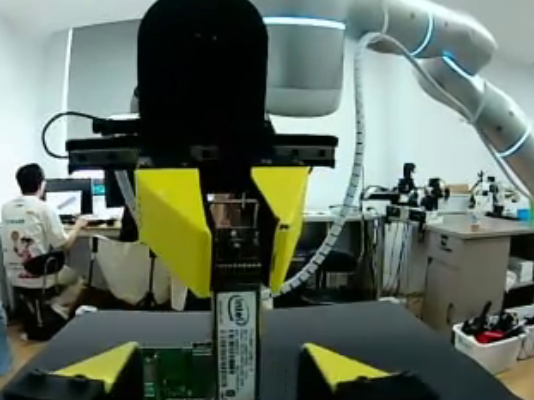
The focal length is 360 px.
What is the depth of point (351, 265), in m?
2.054
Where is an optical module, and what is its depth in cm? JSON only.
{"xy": [236, 347], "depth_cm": 9.7}
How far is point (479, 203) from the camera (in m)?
2.437
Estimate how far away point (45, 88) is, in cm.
311.9
